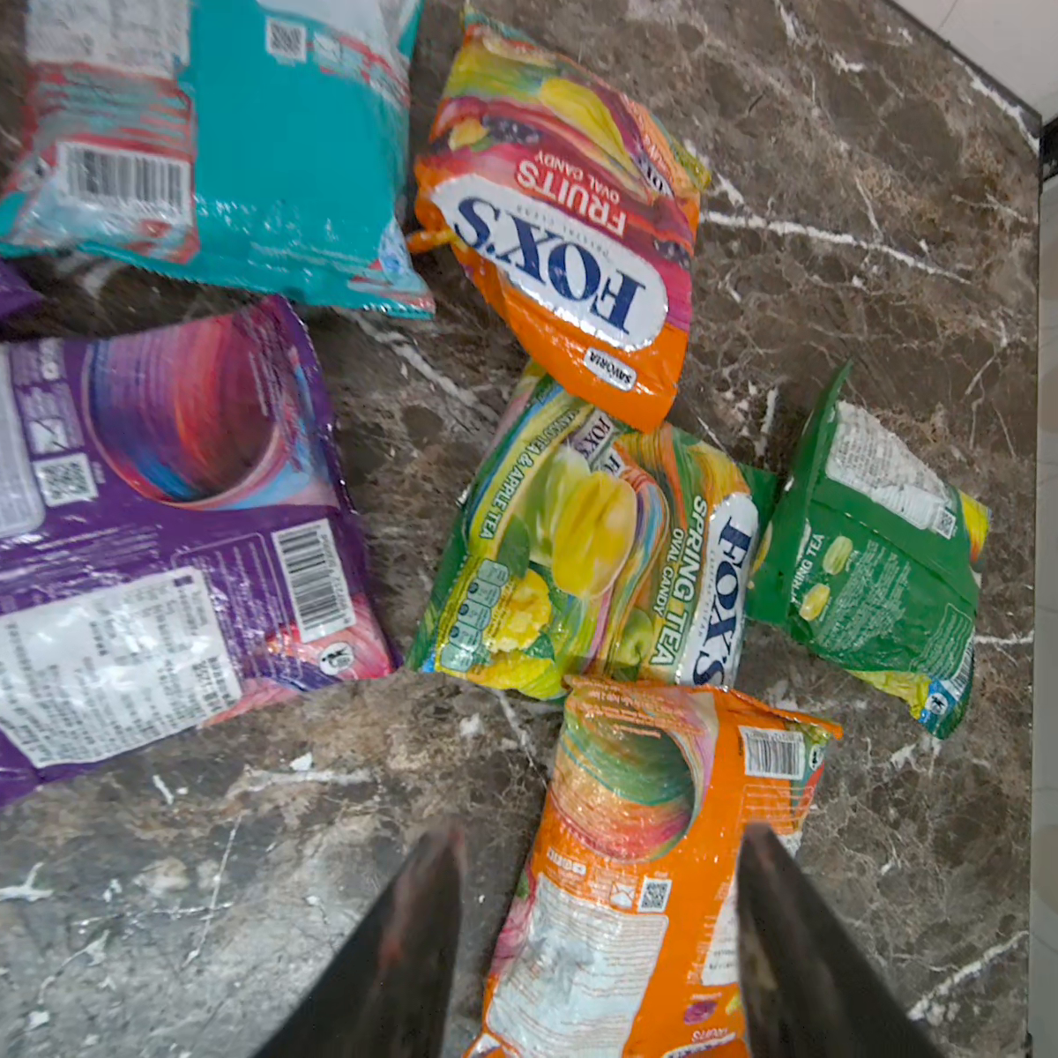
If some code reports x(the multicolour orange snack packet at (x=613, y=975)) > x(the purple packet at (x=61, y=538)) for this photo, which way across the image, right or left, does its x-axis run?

right

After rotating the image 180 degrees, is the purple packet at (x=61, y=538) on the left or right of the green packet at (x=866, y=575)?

right

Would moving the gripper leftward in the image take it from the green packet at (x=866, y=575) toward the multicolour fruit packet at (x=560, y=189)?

yes

